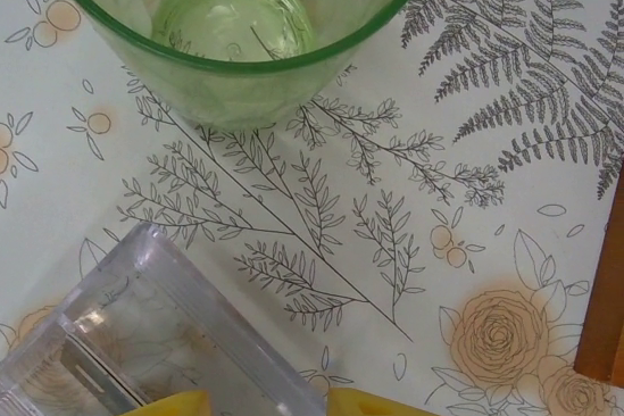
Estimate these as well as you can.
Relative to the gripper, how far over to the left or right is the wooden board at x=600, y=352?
Right 5.2 inches.

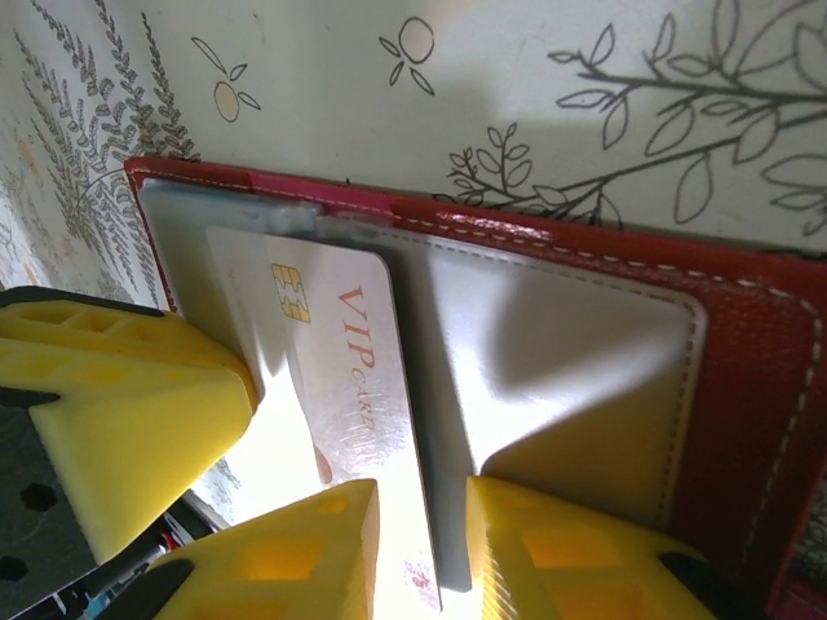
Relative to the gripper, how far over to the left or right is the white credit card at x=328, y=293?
Left 0.7 inches.

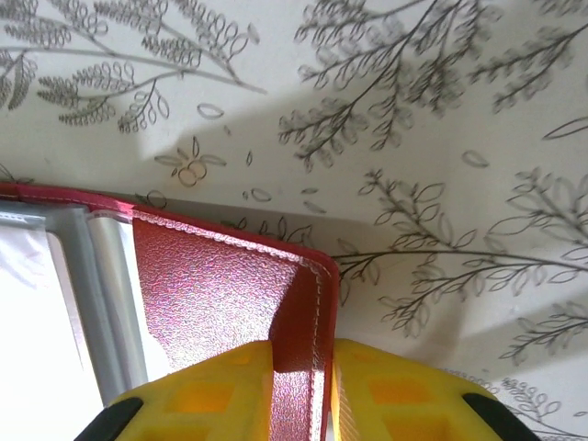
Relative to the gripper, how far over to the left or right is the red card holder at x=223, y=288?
Left 0.8 inches.

